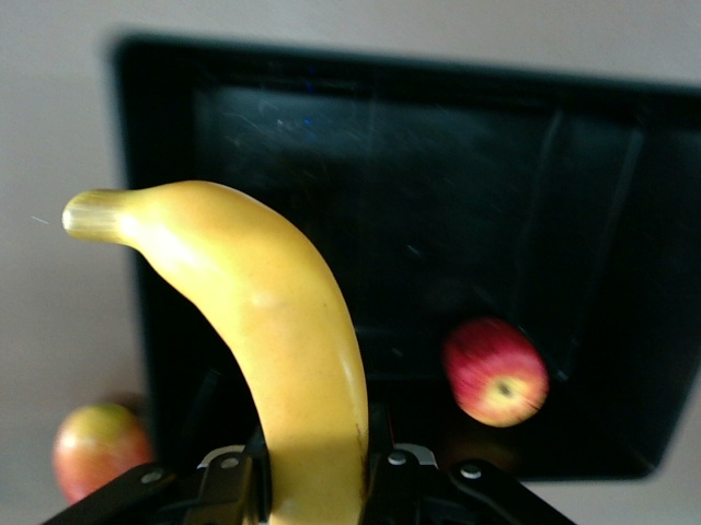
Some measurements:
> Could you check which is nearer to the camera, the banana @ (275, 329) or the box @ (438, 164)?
the banana
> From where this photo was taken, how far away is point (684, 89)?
about 20.5 centimeters
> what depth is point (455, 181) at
about 29.7 centimeters
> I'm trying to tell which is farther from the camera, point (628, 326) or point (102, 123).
point (628, 326)
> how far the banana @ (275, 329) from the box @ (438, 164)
about 20.8 centimeters
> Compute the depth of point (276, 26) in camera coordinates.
about 25.2 centimeters
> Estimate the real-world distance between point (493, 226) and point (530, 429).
about 15.6 centimeters
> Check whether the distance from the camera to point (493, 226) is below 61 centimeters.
yep
